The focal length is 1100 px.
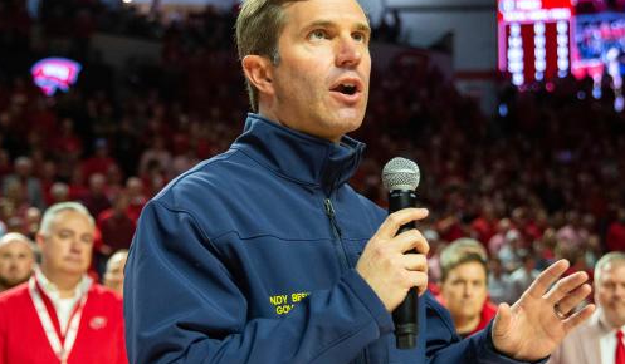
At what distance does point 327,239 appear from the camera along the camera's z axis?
1.89m

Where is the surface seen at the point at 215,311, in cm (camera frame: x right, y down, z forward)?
(-15, 20, 171)

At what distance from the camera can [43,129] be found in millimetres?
14479

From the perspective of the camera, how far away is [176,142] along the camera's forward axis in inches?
597

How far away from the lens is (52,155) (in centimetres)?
1369

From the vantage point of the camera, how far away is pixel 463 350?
201cm

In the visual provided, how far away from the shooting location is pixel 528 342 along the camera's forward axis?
193 centimetres

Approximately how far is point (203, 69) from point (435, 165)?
4.50 metres

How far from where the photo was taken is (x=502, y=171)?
17507 millimetres

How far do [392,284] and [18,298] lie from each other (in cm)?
317

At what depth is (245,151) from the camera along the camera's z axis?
201 centimetres

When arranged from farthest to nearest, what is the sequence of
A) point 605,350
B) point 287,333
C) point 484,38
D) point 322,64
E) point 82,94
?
point 484,38, point 82,94, point 605,350, point 322,64, point 287,333

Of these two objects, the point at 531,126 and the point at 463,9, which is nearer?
the point at 531,126

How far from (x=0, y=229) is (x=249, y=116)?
8.60m

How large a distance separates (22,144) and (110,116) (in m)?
2.31

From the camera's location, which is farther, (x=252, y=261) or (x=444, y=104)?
(x=444, y=104)

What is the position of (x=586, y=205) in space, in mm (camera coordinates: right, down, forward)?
(3971, 337, 15766)

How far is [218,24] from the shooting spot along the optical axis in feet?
71.4

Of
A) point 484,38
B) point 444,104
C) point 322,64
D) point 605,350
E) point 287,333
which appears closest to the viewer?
point 287,333

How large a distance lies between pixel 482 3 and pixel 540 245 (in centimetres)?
1365

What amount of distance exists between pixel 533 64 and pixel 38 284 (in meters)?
17.1

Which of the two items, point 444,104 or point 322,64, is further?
point 444,104

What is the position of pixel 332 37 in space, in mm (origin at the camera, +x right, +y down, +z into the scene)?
(36, -260, 1971)
